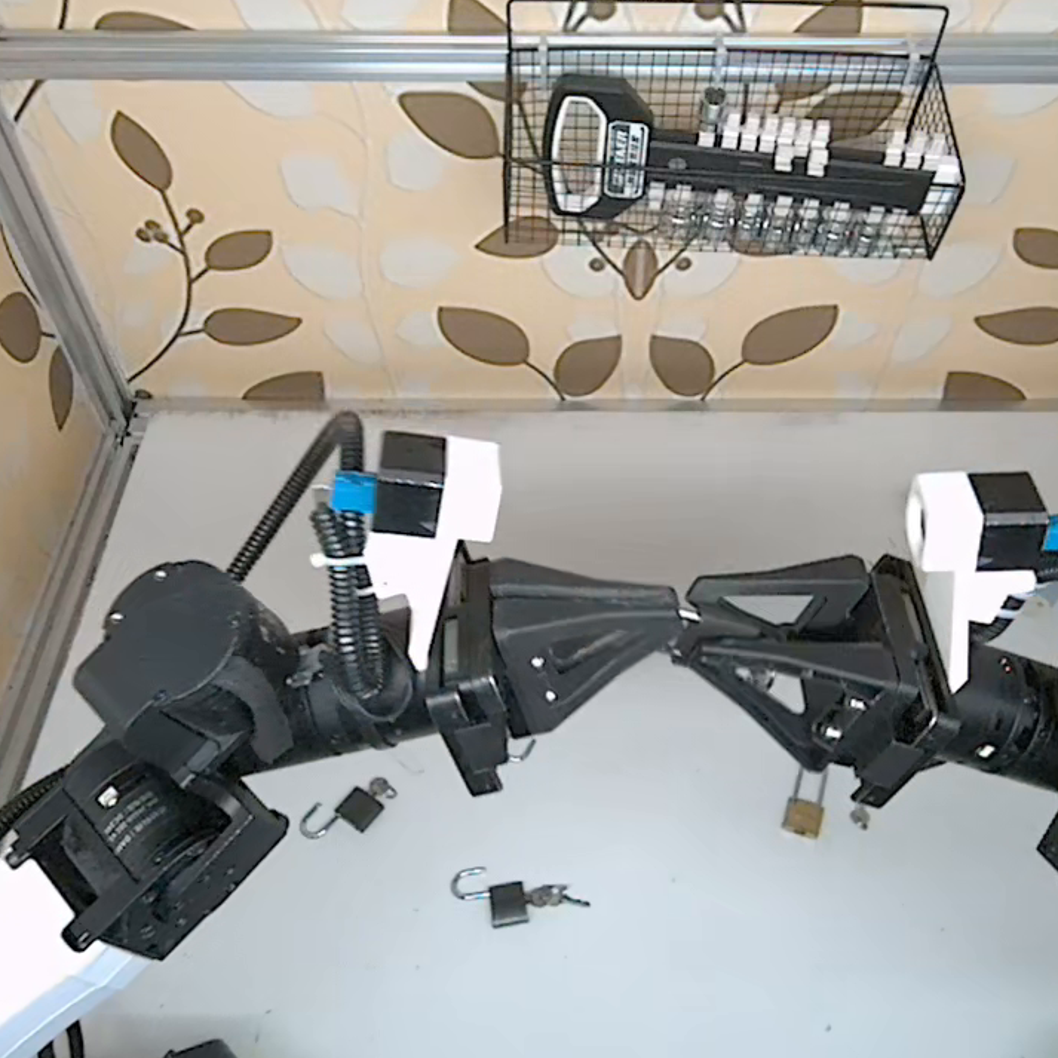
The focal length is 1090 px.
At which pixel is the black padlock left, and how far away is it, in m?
(361, 806), 0.934 m
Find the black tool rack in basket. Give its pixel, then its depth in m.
(603, 159), 0.866 m
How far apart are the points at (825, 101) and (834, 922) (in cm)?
70.1
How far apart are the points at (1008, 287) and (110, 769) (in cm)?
99.6
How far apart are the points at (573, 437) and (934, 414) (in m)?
0.42
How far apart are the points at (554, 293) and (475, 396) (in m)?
0.18
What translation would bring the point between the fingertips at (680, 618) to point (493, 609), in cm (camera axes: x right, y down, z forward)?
-8.0, -0.5, -1.8
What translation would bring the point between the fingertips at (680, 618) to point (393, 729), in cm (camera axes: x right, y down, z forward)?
-12.2, 4.6, -1.1
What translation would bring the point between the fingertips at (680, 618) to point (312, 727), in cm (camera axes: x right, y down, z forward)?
-15.6, 4.5, -1.4
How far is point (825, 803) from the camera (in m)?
0.93
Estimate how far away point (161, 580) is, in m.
0.41
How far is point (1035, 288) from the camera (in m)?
1.13
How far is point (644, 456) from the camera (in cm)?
123.2
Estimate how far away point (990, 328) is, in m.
1.19
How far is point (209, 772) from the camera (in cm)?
42.8
